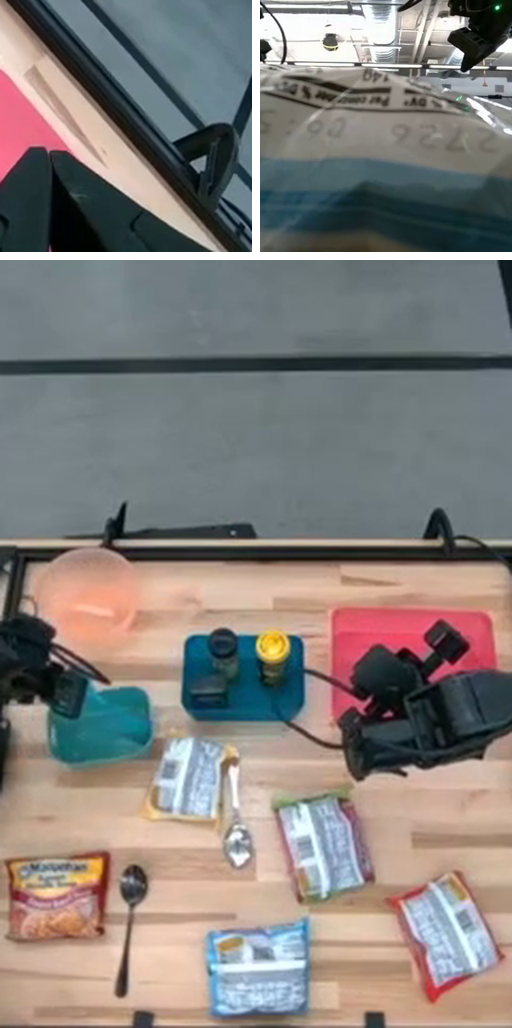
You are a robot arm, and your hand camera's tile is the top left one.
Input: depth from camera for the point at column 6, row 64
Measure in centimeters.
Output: Approx. 38.5 centimeters.
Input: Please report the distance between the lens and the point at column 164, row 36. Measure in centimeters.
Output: Approx. 229.7 centimeters.
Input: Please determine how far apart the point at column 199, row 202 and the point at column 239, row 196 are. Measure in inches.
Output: Approx. 68.0 inches.
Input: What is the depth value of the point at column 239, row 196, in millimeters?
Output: Approx. 2134 millimeters.
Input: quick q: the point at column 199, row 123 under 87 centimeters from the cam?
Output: No.
